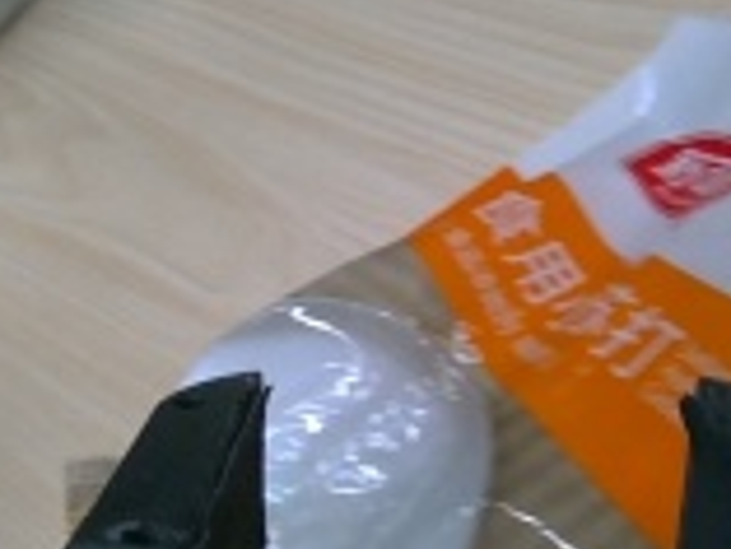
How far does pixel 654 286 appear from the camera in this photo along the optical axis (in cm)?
17.9

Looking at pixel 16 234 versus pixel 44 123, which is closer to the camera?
pixel 16 234

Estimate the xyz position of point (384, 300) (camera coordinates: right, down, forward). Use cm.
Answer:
(0.4, 0.6, 20.8)

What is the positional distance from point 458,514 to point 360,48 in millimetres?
179

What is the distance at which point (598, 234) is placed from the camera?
0.213 meters

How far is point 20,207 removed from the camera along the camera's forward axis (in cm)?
32.1

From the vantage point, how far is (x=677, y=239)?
0.189 metres

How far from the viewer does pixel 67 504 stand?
0.242 metres

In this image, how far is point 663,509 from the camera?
5.68 inches

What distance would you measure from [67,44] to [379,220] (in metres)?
0.163

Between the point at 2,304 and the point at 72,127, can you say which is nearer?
the point at 2,304

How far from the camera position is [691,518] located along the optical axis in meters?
0.095

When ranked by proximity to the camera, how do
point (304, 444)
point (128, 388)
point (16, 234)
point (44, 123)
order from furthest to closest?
point (44, 123) > point (16, 234) > point (128, 388) > point (304, 444)

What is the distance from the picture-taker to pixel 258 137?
30.0 centimetres

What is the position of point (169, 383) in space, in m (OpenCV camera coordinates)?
(-0.050, 0.028, 0.257)

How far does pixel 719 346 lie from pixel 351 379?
71mm

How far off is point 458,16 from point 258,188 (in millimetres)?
76

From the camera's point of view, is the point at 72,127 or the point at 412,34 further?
the point at 72,127

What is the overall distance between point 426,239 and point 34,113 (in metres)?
0.187

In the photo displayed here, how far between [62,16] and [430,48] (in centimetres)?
15.5

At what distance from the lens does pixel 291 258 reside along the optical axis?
0.877 feet

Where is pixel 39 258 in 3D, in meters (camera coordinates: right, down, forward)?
(-0.097, -0.004, 0.304)

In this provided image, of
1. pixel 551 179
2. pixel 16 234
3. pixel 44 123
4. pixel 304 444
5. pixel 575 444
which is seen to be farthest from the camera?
pixel 44 123
